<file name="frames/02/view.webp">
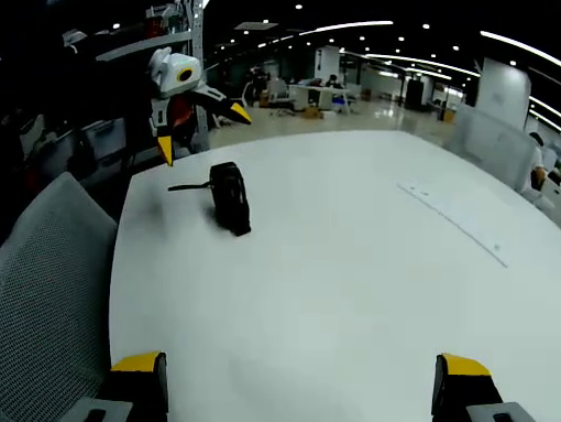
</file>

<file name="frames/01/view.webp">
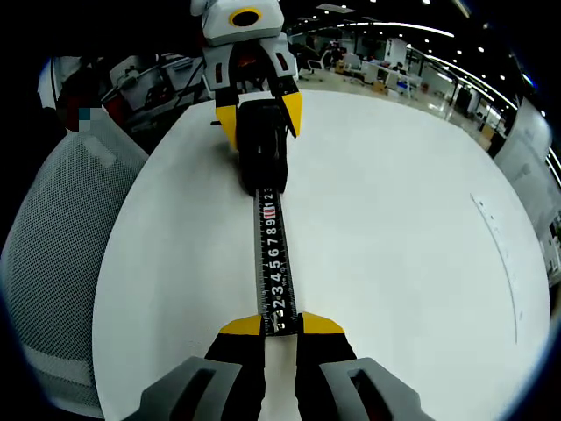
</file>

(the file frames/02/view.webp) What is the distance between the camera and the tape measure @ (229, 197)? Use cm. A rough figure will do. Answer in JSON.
{"value_cm": 33}
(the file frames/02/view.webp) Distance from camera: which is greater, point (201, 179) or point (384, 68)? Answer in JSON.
{"value": "point (384, 68)"}
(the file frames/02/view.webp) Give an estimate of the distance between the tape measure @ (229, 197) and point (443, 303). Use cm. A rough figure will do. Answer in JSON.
{"value_cm": 32}
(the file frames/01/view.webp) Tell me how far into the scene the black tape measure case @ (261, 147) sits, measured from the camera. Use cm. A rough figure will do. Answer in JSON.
{"value_cm": 16}
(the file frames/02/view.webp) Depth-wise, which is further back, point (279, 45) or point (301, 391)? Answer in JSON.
{"value": "point (279, 45)"}
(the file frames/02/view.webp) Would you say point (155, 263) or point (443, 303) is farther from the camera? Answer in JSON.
{"value": "point (155, 263)"}
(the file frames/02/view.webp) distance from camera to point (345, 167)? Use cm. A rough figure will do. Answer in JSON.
{"value_cm": 55}
